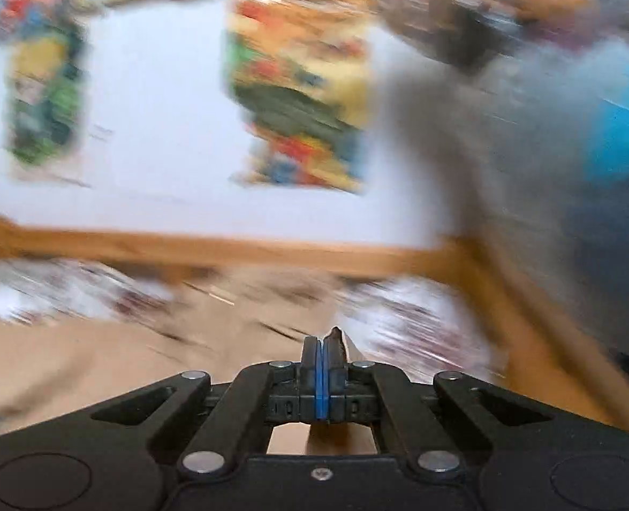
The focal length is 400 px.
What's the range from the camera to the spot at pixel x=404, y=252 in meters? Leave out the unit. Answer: 0.701
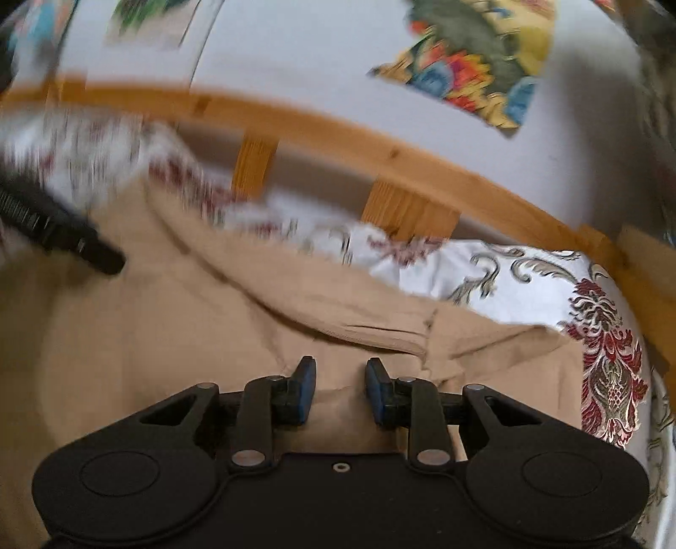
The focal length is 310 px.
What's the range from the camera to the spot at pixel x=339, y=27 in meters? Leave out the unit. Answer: 0.354
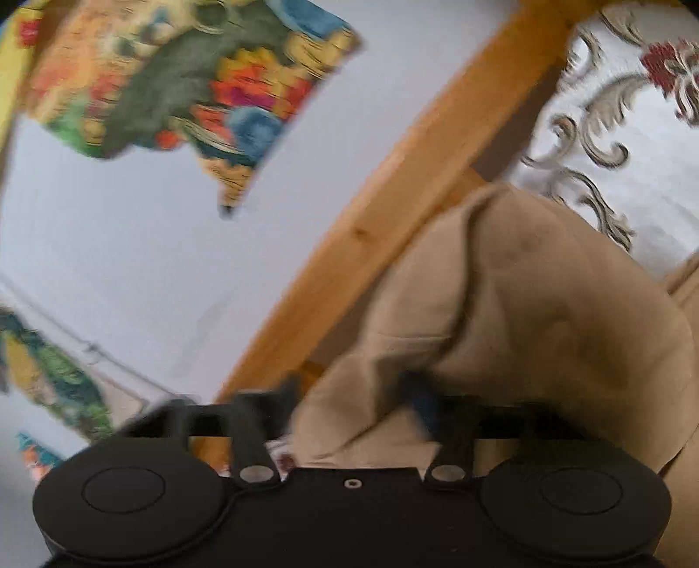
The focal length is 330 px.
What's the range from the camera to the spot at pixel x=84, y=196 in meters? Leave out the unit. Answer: 0.275
